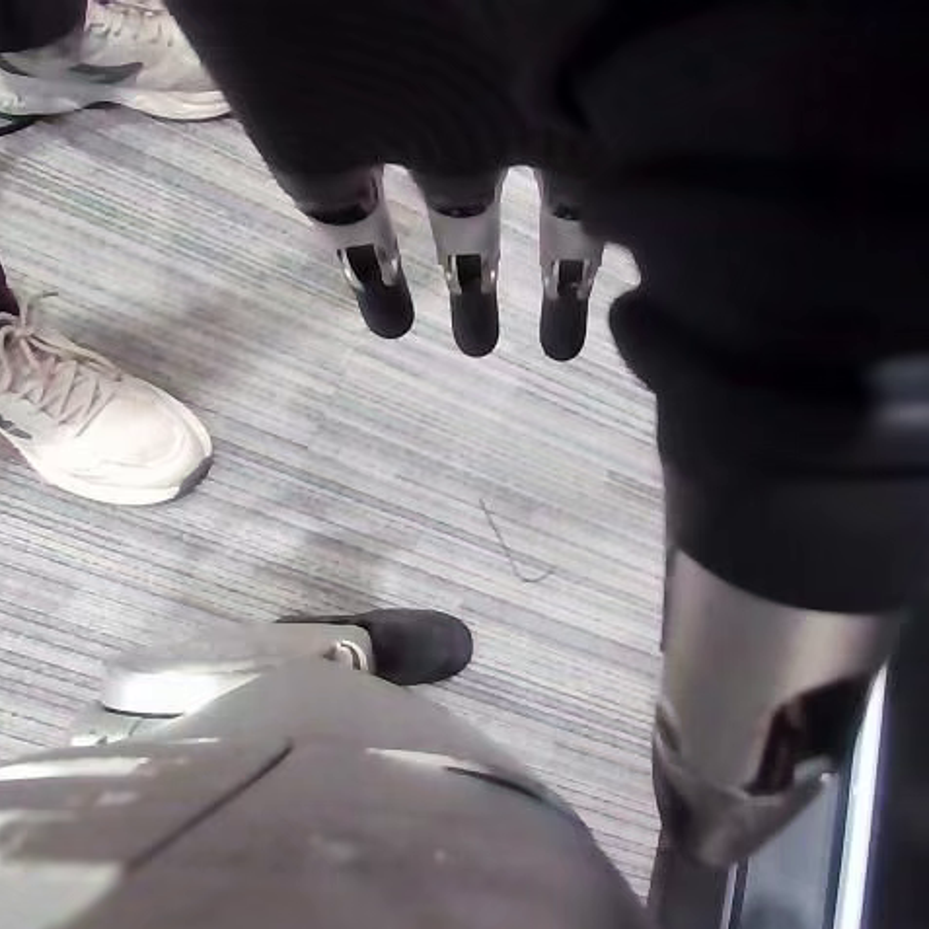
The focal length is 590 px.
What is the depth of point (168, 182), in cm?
59.6
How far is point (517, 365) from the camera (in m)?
0.658
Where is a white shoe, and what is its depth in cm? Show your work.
Pixel: (100, 433)
Opposite edges: (34, 467), (98, 358)
Span in pixels = sqrt((98 - 34)**2 + (467 - 358)**2) = 126 px
Real span ~ 10.2 cm
Depth = focal length * real span / span in pixels = 590 * 10.2 / 126 = 47.8 cm
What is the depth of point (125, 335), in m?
0.545
